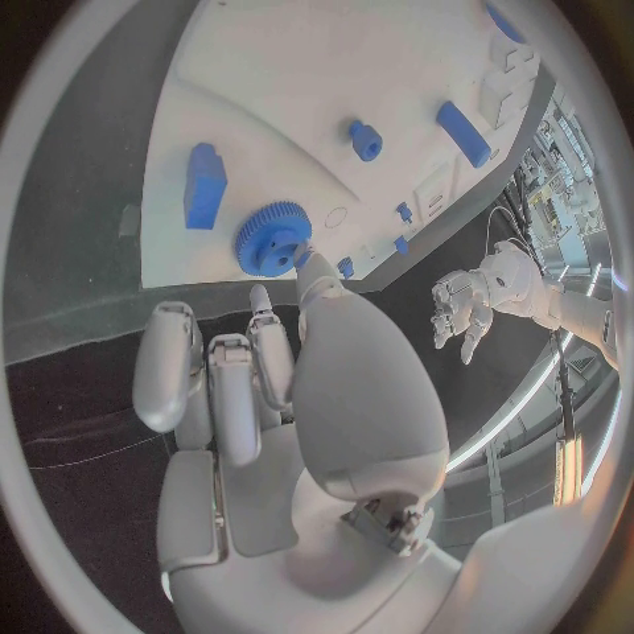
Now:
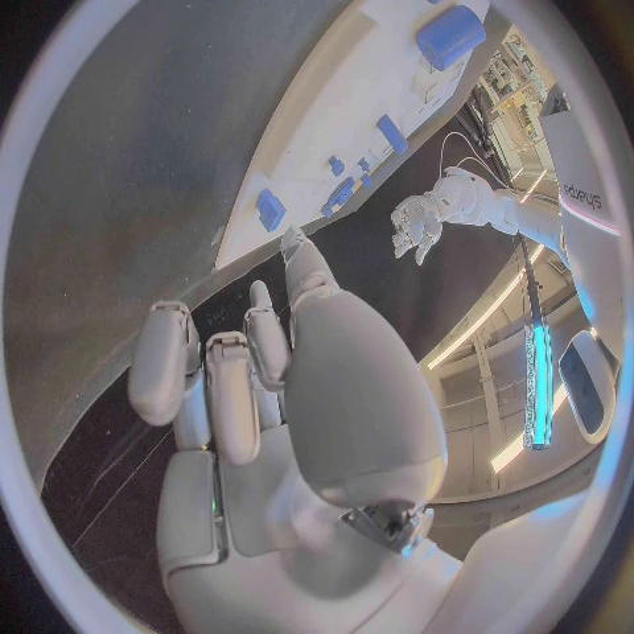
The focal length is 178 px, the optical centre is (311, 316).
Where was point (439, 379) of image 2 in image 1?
[442, 489]
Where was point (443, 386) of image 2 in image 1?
[446, 497]
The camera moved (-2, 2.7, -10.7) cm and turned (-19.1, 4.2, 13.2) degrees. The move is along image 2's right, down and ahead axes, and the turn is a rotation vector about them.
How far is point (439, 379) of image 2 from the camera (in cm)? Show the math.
Match in image 1: (442, 489)
Lens distortion: too large to triangulate
Depth ≈ 227.3 cm
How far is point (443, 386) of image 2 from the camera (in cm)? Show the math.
Match in image 1: (446, 497)
Lens distortion: too large to triangulate
Depth ≈ 228.2 cm
